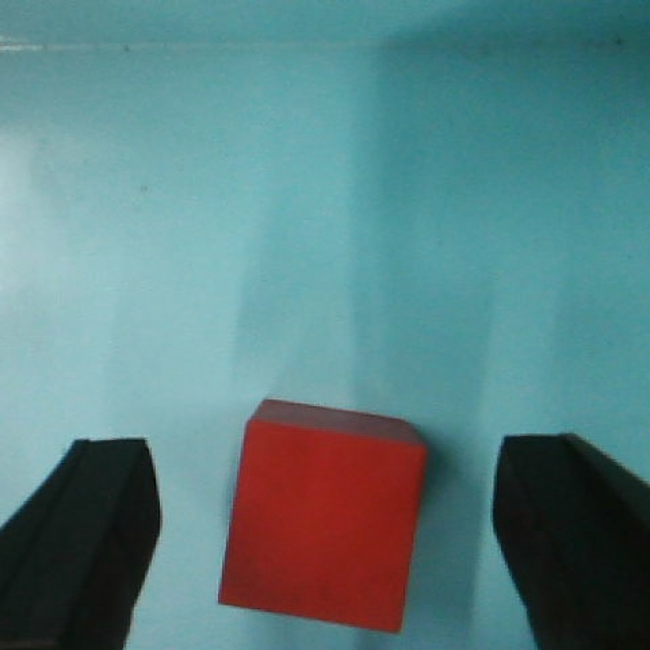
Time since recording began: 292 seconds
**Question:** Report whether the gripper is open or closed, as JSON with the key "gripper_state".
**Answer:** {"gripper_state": "open"}

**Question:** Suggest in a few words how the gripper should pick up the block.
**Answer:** Grasp it by its opposite sides.

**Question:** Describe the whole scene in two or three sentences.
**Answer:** A single red cube sits on a plain light blue-green surface, slightly rotated. Two dark gripper fingers reach in from the lower left and lower right, one on each side of it. Soft shadows fall across the surface, which has a few small dark specks.

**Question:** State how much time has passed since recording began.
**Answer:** 292 seconds have passed since recording began.

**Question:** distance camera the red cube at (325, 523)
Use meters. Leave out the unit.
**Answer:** 0.141

